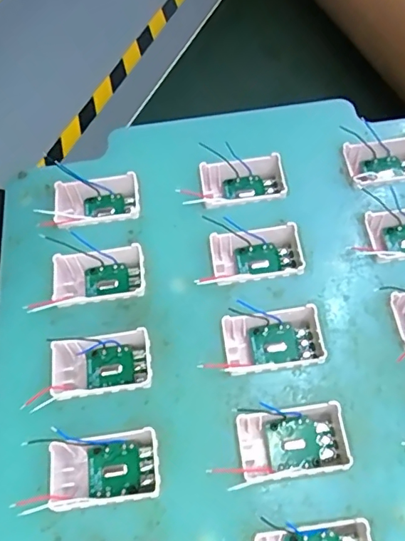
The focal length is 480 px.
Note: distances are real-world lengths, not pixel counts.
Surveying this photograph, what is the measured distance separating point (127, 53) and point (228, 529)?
145.7cm

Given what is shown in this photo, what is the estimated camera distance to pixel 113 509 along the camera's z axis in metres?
0.130

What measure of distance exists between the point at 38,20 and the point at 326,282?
1.971 m

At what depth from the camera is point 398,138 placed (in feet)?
0.604

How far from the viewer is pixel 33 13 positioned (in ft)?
5.930

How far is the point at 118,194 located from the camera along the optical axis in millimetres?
191

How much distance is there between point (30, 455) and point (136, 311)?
0.054 m

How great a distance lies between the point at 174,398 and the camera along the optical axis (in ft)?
0.472

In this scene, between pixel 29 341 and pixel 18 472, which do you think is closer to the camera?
pixel 18 472

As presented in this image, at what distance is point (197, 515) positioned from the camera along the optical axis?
4.98 inches

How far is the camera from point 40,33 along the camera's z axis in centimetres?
179.4

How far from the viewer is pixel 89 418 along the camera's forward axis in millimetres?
143

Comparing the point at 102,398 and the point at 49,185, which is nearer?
the point at 102,398

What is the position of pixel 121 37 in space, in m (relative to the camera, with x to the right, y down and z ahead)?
(-0.260, -0.746, 1.612)

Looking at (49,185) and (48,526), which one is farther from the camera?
(49,185)

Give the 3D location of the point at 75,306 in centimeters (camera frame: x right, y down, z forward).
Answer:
(-4.3, 1.2, 16.3)

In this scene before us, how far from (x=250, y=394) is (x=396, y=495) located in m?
0.049

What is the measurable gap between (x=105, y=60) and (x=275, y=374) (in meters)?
1.722

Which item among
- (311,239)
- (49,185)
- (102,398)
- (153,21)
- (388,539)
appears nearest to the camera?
(388,539)

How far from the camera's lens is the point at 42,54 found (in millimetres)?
1795

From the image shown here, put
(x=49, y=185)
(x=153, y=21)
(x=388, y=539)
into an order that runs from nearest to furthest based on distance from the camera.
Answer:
(x=388, y=539) < (x=49, y=185) < (x=153, y=21)

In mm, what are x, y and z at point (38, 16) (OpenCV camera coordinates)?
(-582, -900, 1796)

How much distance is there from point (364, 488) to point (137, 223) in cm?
11.4
